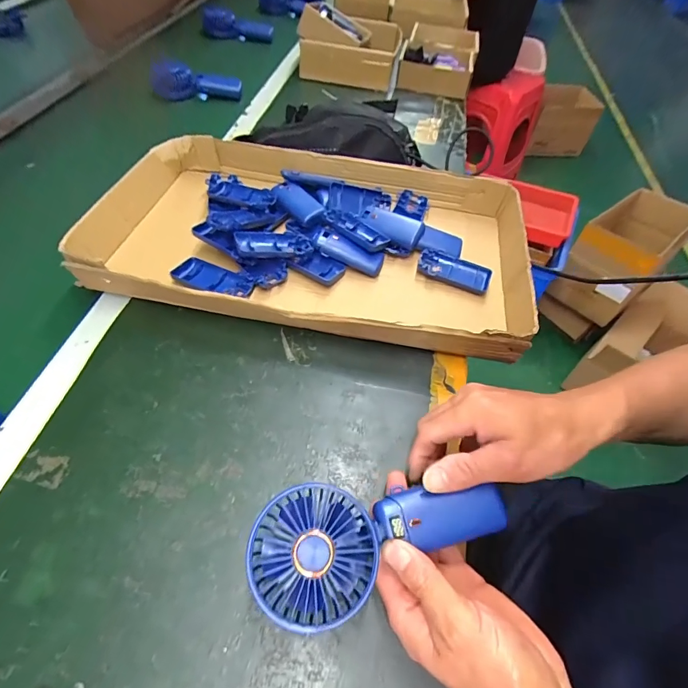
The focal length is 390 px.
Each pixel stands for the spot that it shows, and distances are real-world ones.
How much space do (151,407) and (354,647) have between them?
272 millimetres

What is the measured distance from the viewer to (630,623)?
258mm

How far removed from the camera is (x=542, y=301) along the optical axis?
1.284 metres

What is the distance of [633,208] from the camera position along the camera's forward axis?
1300 mm

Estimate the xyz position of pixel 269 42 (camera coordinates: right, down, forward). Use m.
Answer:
(-0.195, -0.793, 1.024)

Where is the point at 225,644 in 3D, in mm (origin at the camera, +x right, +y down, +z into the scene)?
(-85, 216, 280)

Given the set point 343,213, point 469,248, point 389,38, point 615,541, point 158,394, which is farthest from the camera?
point 389,38

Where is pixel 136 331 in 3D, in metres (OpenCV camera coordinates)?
(-0.231, -0.014, 0.433)

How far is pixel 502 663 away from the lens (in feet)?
0.711

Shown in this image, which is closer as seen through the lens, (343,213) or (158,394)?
(158,394)

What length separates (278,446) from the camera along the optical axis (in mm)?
365

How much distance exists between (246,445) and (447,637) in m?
0.219

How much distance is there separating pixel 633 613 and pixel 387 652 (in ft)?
0.554

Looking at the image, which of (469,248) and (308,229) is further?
(469,248)

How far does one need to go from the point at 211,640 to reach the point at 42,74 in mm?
1482

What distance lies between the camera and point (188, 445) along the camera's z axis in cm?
36.4

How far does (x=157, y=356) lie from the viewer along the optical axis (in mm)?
413

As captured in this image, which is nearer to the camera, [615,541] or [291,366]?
[615,541]

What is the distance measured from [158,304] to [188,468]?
0.665ft

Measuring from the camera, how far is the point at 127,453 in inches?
14.10

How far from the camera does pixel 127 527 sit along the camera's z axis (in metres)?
0.322

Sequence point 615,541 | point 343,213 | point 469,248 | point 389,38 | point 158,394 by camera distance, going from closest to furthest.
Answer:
point 615,541 < point 158,394 < point 343,213 < point 469,248 < point 389,38

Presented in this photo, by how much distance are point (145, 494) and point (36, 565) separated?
0.088 metres
